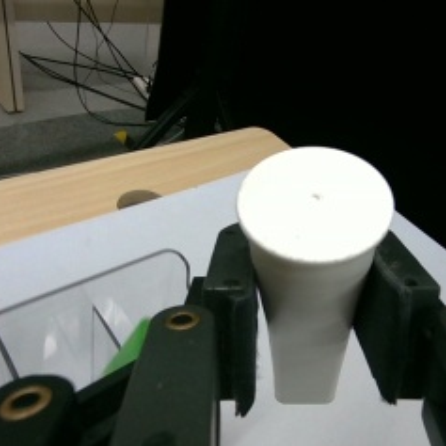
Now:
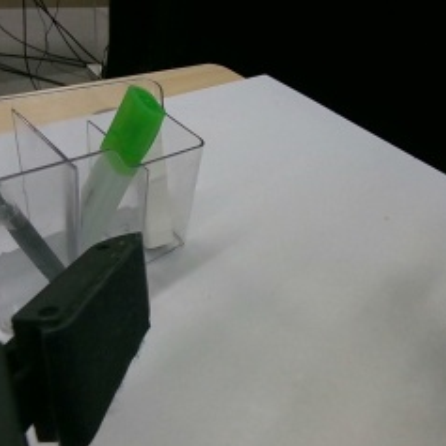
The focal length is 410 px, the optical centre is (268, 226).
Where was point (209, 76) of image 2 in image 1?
[254, 143]
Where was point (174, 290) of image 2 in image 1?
out of view
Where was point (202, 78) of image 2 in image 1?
[247, 146]
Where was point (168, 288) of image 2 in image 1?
out of view
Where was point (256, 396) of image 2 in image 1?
out of view
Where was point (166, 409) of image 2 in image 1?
out of view
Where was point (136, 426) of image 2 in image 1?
out of view
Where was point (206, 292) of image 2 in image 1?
out of view
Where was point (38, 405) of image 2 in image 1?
on the gripper
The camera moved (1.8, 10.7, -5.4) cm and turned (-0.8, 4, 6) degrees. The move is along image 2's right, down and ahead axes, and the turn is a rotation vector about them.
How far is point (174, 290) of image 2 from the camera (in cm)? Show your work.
In image 1: out of view, so can't triangulate
Depth by eye ≈ 26.8 cm
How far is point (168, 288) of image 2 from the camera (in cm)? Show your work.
In image 1: out of view, so can't triangulate
Depth by eye ≈ 26.8 cm
